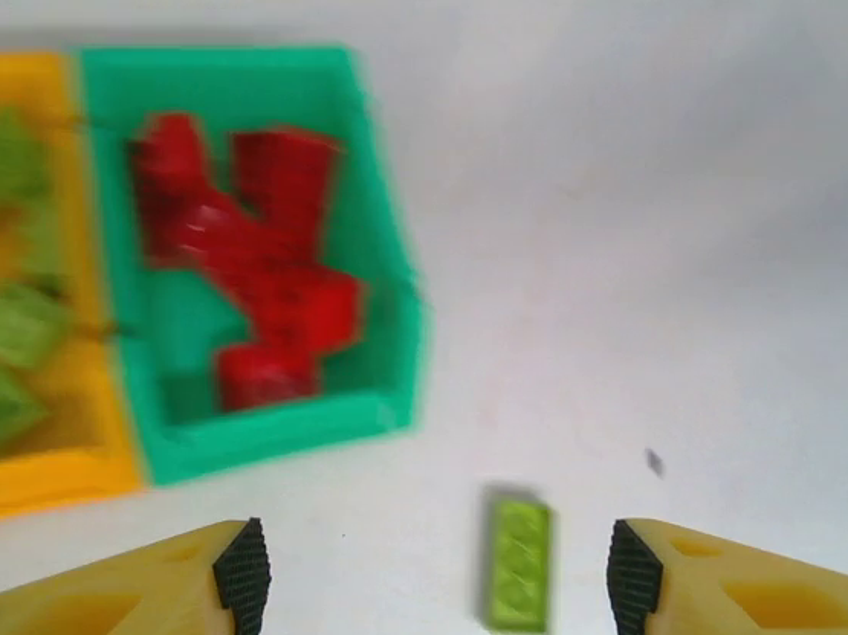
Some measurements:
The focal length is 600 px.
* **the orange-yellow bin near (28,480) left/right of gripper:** Left.
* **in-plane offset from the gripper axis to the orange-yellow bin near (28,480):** 0.157m left, 0.083m down.
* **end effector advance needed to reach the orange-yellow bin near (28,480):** 0.112m.
